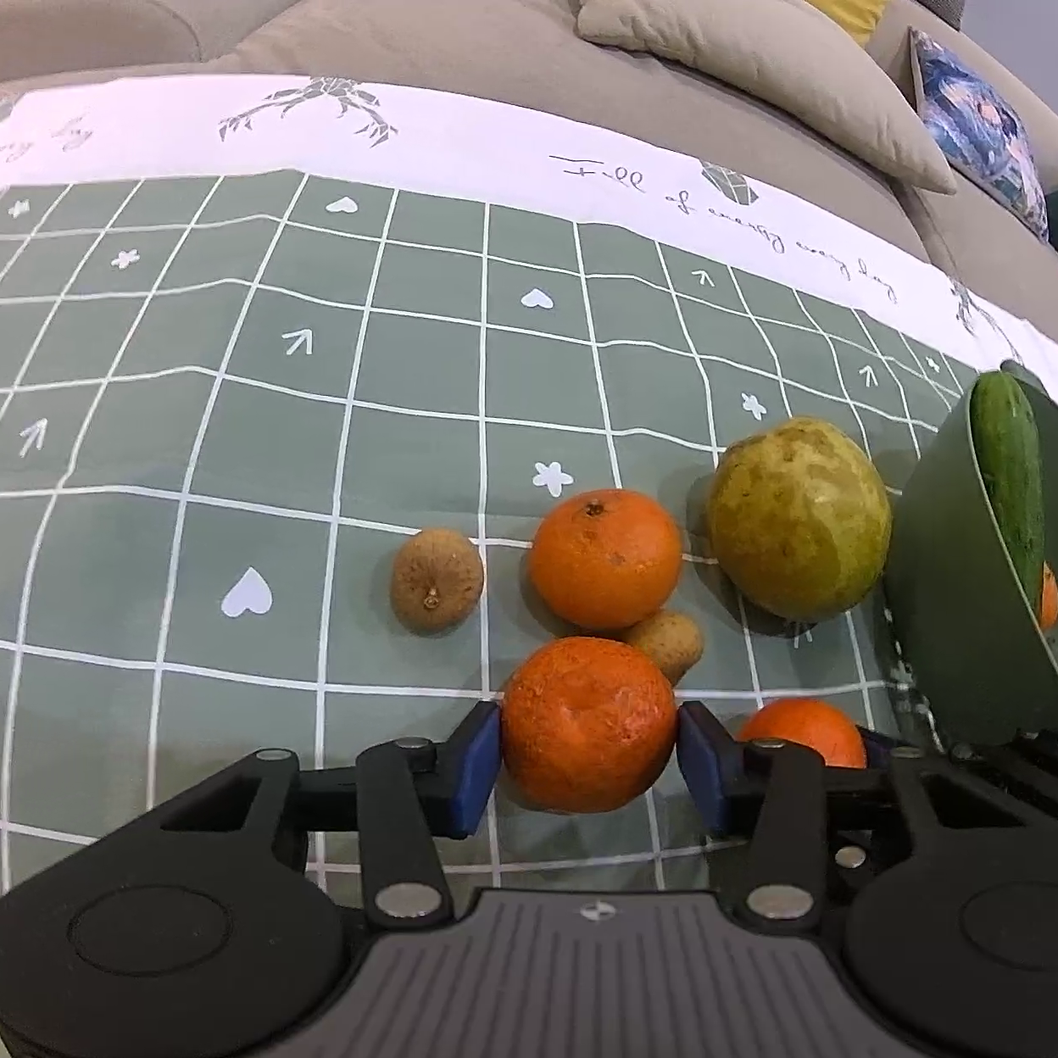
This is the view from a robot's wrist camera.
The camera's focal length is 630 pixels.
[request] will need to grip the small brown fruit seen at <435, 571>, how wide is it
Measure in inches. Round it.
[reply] 1 inch
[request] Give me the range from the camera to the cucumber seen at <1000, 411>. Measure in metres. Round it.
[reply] 0.21 metres
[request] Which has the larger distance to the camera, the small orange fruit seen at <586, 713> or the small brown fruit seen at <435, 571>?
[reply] the small brown fruit
